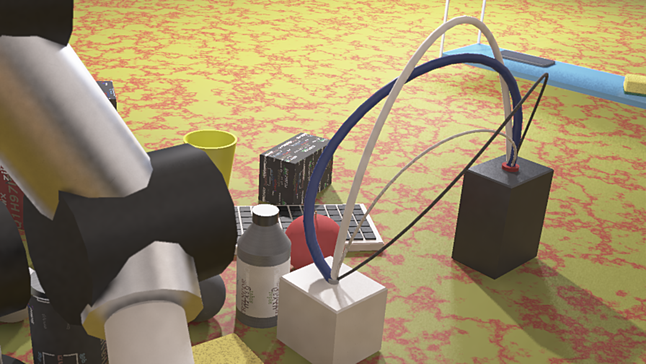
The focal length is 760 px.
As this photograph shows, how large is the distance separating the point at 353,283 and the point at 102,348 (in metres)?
0.27

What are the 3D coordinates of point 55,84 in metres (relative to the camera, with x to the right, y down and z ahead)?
(-0.168, -0.062, 0.476)

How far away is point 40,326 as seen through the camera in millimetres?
743

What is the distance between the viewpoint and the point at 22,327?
2.823 ft

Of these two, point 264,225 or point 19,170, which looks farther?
point 264,225

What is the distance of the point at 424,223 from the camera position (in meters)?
1.17

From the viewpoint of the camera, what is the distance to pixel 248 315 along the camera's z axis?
2.904ft

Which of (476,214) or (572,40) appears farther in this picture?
(572,40)

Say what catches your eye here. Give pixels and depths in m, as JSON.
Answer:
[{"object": "bottle", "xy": [261, 268], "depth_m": 0.856}, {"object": "box", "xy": [291, 170], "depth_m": 1.158}]

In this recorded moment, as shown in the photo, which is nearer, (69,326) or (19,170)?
(19,170)

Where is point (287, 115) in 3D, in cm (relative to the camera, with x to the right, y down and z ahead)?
(-7.6, -14.0, 160.0)

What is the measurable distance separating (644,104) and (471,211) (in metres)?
1.00

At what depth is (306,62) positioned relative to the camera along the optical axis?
2.01 metres

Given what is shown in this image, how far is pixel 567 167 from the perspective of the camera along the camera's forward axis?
1428 mm

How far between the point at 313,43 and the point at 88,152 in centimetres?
176.6

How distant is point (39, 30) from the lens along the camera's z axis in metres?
0.47

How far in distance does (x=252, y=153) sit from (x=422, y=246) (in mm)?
426

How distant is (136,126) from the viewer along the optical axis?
1.49 meters
